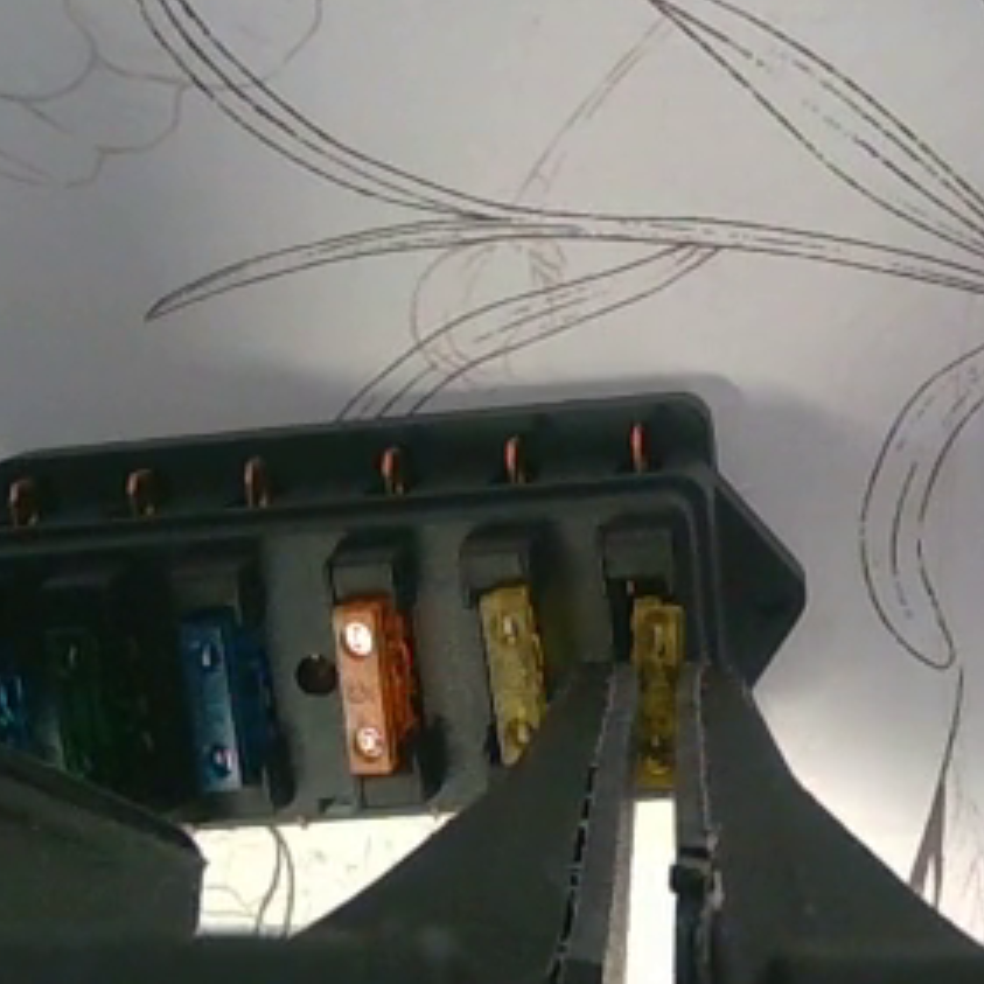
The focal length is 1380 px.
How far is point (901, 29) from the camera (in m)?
0.168
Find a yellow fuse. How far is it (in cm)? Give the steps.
Pixel: (653, 621)
Edges: (658, 600), (658, 789)
Size in pixels = 789 - 600 = 189 px
Real size ~ 2.1 cm
Distance from the camera = focal length * real size / size in pixels = 1380 * 2.1 / 189 = 15.3 cm
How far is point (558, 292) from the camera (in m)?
0.176
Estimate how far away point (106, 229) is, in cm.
17.7
